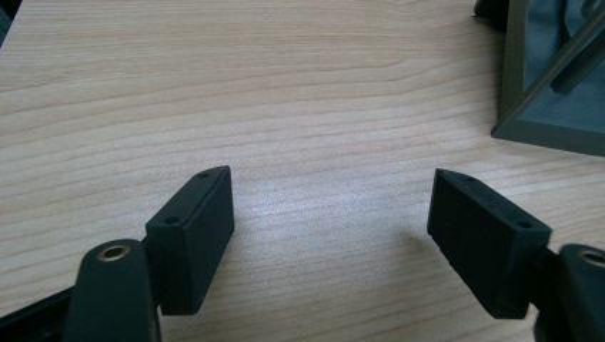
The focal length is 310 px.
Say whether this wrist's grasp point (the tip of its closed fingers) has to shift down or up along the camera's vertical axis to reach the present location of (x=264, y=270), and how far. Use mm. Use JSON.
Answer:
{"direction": "down", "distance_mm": 26}

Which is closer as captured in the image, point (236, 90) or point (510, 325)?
point (510, 325)

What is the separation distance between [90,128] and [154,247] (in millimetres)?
90

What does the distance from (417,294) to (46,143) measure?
15.0 cm

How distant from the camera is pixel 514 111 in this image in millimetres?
125

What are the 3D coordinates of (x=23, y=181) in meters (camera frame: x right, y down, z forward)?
(-0.102, 0.004, 0.113)

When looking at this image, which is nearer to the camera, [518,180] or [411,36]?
[518,180]

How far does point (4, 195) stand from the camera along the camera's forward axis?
110 mm

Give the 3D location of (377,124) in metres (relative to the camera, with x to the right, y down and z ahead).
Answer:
(0.033, -0.021, 0.138)

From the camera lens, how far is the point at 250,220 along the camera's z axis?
0.112 metres

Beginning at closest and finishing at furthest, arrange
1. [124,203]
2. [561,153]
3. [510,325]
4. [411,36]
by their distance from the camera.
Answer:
[510,325], [124,203], [561,153], [411,36]

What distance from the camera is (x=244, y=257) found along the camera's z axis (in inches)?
4.17

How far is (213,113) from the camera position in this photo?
0.134 meters

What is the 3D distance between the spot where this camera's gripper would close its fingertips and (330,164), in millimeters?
17

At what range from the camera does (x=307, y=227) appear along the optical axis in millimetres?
113

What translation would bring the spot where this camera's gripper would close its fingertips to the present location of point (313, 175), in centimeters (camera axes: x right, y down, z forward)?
(-0.5, -0.6, 1.0)

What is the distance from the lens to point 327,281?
10.4 cm

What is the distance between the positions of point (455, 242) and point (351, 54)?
111mm

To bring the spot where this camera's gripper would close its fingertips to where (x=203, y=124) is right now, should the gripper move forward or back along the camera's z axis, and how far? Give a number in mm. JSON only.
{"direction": "forward", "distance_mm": 18}

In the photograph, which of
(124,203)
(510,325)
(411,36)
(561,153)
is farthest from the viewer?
(411,36)

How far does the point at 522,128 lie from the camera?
5.14 inches

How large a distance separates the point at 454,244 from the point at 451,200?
0.039 feet

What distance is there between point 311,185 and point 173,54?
0.095 m

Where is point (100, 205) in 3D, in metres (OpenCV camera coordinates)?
(-0.073, 0.012, 0.111)

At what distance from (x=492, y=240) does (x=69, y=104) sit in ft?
0.526

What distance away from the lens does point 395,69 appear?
0.512 ft

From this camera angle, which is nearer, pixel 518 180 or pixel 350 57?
pixel 518 180
